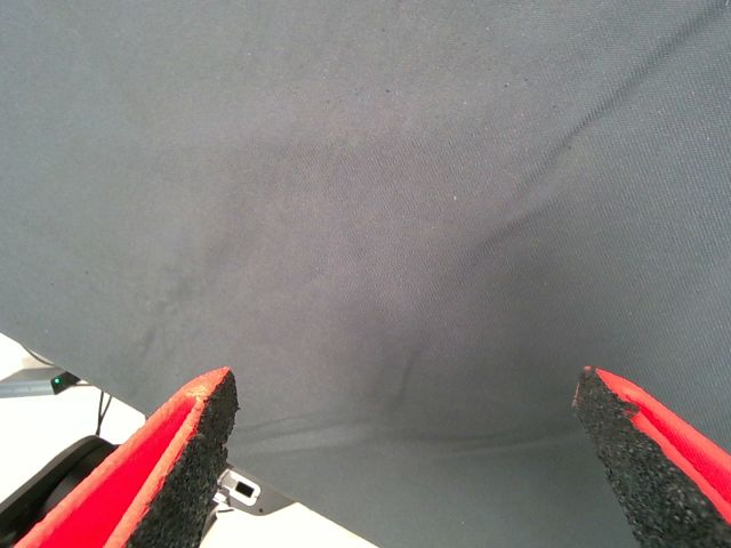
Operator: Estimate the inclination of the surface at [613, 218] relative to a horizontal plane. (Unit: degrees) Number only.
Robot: 0
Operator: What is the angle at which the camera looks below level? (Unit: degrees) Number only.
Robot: 74
